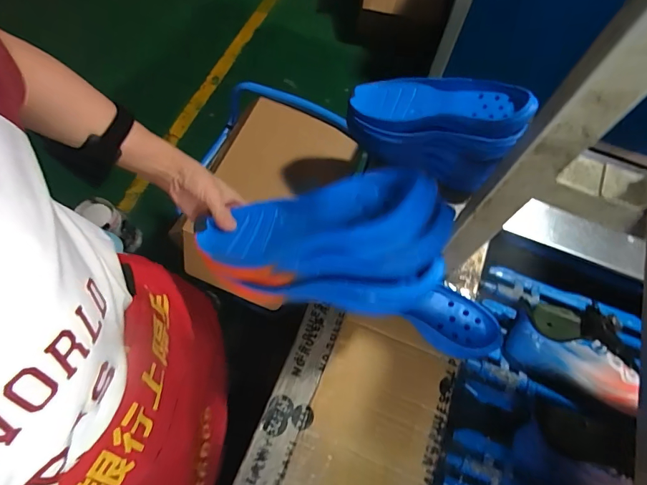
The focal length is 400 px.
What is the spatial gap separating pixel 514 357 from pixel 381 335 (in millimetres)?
223

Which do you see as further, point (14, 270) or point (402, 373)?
point (402, 373)

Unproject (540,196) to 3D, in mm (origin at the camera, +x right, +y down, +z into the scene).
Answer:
(213, -46, 395)

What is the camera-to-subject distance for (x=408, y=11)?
1.628m

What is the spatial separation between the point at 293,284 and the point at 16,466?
0.268 metres

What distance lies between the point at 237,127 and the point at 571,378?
0.820 m

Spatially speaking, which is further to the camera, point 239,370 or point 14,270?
point 239,370

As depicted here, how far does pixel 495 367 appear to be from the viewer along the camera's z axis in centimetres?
62.8

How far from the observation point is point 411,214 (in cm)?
35.8

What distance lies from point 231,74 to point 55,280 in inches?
71.98

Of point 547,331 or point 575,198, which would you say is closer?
point 575,198

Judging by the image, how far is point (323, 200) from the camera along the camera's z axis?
0.427m

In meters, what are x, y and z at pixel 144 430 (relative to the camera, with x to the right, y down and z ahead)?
(-0.167, 0.176, 0.379)

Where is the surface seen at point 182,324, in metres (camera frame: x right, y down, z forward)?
(-0.160, 0.093, 0.463)

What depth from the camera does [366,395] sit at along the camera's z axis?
1.840 feet

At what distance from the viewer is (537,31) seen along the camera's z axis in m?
1.392

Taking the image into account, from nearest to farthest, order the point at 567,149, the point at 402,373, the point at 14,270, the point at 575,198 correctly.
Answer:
the point at 14,270, the point at 567,149, the point at 575,198, the point at 402,373

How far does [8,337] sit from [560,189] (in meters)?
0.429

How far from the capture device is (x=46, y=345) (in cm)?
21.3

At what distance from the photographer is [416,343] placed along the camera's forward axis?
596 mm

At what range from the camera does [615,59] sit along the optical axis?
264mm

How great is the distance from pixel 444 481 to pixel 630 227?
408 millimetres

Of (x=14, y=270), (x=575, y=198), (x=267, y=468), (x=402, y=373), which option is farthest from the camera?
(x=402, y=373)
